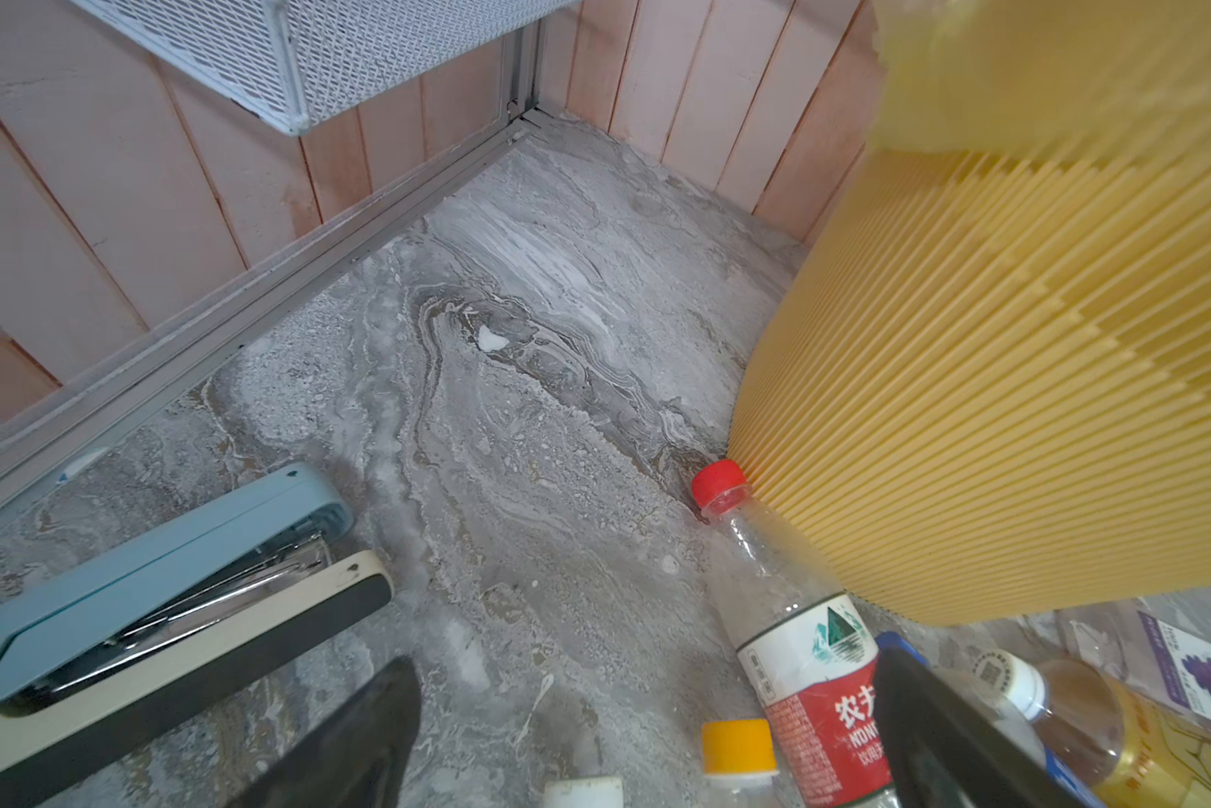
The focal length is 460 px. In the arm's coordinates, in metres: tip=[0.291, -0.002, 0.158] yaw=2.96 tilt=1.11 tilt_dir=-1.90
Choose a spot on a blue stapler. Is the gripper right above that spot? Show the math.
Blue stapler: pixel (163, 582)
Where the gripper would land: (545, 732)
Gap right in the image ≈ -0.150 m
Gap up in the image ≈ 0.041 m
Image right, in the arm's axes = (cos(yaw), sin(yaw)) = (cos(2.96), sin(2.96)) = (-0.984, 0.181)
Image up, in the arm's axes = (-sin(yaw), cos(yaw)) = (-0.181, -0.984)
Move = gap right * image right + gap up * image up = -0.150 * (-0.984, 0.181) + 0.041 * (-0.181, -0.984) = (0.140, -0.067) m
Target = tip + move = (0.291, -0.002) + (0.140, -0.067) = (0.431, -0.069) m
Distance to move = sqrt(0.140^2 + (-0.067)^2) = 0.155 m
Lined up (within 0.02 m)? 0.155 >= 0.02, so no
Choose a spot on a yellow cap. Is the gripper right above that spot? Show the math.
Yellow cap: pixel (739, 745)
Where the gripper would land: (545, 732)
Gap right in the image ≈ 0.075 m
Gap up in the image ≈ -0.006 m
Image right, in the arm's axes = (cos(yaw), sin(yaw)) = (cos(2.96), sin(2.96)) = (-0.984, 0.181)
Image up, in the arm's axes = (-sin(yaw), cos(yaw)) = (-0.181, -0.984)
Move = gap right * image right + gap up * image up = 0.075 * (-0.984, 0.181) + (-0.006) * (-0.181, -0.984) = (-0.073, 0.019) m
Target = tip + move = (0.291, -0.002) + (-0.073, 0.019) = (0.218, 0.017) m
Distance to move = sqrt((-0.073)^2 + 0.019^2) = 0.075 m
Lined up (within 0.02 m)? 0.075 >= 0.02, so no
